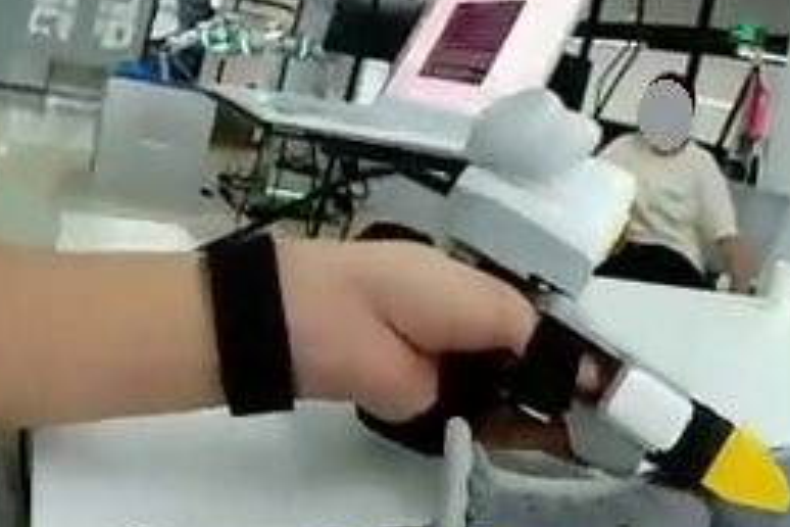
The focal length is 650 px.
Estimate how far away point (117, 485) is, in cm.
20.2
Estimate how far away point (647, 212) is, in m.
2.040
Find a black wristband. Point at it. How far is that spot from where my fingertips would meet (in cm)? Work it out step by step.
Where the fingertips would meet: pixel (484, 515), depth ≈ 12.8 cm
Black wristband: pixel (243, 268), depth ≈ 20.6 cm
Forward = object depth − fingertip depth = 20.6 − 12.8 = 7.8 cm
Right of the fingertips ≈ -7.2 cm
Down from the fingertips ≈ -5.0 cm
Straight-line distance = √(forward² + right² + down²) = √(7.8² + (-7.2)² + (-5.0)²) = 11.7 cm
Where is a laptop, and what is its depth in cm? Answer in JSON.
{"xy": [494, 35], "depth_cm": 70.8}
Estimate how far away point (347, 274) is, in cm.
21.5
